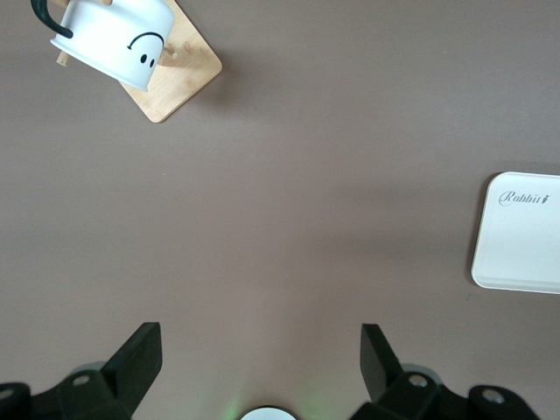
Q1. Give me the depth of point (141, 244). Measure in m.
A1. 0.651 m

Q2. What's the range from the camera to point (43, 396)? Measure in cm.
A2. 10.7 cm

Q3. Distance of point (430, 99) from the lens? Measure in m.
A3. 0.586 m

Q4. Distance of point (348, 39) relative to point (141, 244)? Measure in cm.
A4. 52.8 cm

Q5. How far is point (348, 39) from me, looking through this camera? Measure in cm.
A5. 57.0 cm

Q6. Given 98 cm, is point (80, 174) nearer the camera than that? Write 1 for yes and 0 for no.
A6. 1

